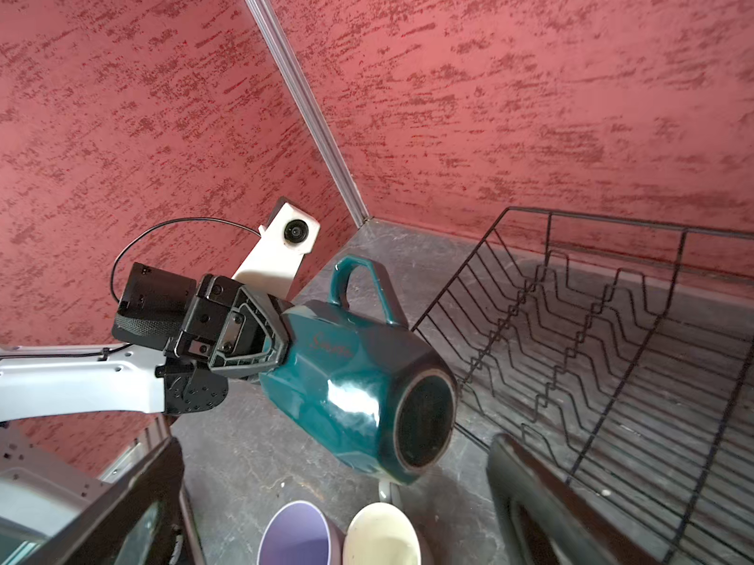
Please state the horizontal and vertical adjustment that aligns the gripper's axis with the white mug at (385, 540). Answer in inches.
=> Right by 2.6 in, then down by 13.2 in
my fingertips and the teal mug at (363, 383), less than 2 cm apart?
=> No
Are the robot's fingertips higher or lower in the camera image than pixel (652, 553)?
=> Higher
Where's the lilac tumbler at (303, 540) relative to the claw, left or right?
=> Left
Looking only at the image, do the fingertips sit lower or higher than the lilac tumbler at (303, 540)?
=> Higher
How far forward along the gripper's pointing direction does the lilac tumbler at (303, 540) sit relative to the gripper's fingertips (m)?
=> 0.142 m
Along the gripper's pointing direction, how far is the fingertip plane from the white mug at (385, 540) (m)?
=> 0.137 m
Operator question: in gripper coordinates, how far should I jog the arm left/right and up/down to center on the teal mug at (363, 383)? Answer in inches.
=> Right by 0.7 in, then down by 0.9 in
